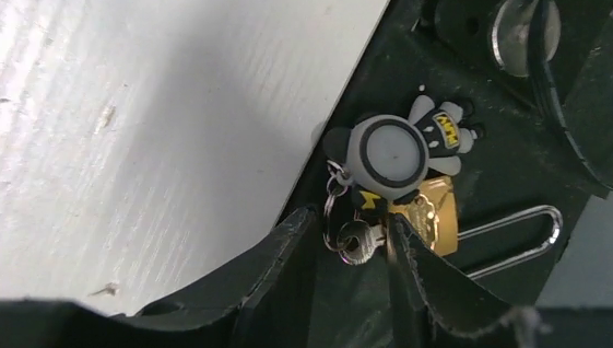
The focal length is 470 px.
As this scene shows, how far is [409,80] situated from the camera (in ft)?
0.512

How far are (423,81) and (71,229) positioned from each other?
4.53 inches

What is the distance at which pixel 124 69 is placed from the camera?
13.0 centimetres

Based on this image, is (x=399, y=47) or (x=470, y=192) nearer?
(x=399, y=47)

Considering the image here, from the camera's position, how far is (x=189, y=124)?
13.9 centimetres

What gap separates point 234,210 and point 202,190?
1.2 centimetres

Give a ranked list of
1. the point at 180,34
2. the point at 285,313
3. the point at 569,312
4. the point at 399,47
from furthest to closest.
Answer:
the point at 399,47 → the point at 180,34 → the point at 285,313 → the point at 569,312

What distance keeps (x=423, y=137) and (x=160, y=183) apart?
0.271 feet

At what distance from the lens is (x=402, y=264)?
0.319ft

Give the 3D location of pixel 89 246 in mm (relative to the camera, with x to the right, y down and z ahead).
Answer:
(-60, 20, 139)

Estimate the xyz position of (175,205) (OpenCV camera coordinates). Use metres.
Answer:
(-0.037, 0.009, 0.144)

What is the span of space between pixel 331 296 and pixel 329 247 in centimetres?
1.9

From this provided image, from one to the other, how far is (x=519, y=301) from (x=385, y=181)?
104mm

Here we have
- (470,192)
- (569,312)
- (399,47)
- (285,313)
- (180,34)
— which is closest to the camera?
(569,312)

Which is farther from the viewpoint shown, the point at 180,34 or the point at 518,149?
the point at 518,149

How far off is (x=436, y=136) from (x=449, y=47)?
0.097 feet

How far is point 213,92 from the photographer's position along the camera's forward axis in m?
0.138

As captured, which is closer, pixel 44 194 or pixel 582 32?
pixel 44 194

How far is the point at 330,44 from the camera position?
0.145m

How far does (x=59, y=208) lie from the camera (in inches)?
5.29

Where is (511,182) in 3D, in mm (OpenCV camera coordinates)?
(82, 3, 179)

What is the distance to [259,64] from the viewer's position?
0.140m

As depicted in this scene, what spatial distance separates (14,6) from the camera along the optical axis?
0.119 meters
